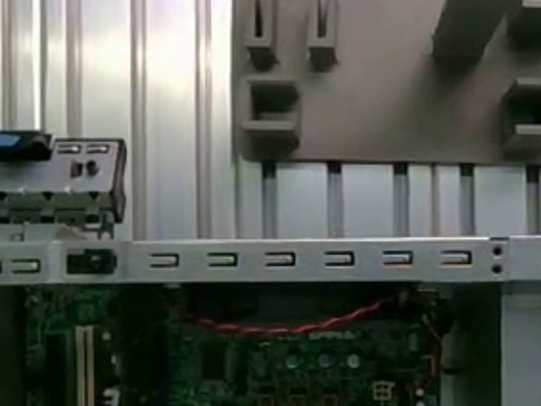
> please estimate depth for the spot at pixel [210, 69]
~47.6 centimetres
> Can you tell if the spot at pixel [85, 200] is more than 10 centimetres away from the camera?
yes
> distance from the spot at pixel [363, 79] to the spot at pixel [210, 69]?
~9.3 centimetres
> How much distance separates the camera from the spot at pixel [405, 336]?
~42.8 centimetres
